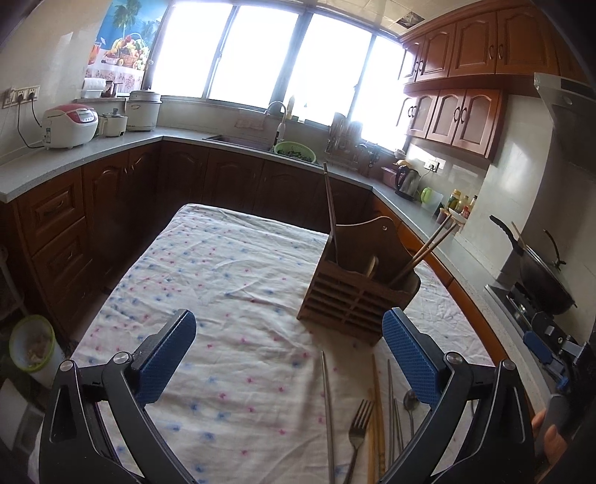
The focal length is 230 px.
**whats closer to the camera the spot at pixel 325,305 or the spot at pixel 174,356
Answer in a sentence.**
I'd say the spot at pixel 174,356.

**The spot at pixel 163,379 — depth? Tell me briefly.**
Somewhere near 69 millimetres.

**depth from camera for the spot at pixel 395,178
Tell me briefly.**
Depth: 1575 millimetres.

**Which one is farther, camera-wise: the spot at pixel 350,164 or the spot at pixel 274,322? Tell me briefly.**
Probably the spot at pixel 350,164.

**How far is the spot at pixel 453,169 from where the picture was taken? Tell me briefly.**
Depth: 1276 millimetres.

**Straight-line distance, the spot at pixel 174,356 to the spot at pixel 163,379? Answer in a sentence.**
I get 13 millimetres.

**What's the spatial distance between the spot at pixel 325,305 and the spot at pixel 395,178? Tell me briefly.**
Somewhere around 1582 millimetres.

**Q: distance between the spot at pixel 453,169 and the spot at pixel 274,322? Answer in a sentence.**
The distance is about 1676 millimetres.

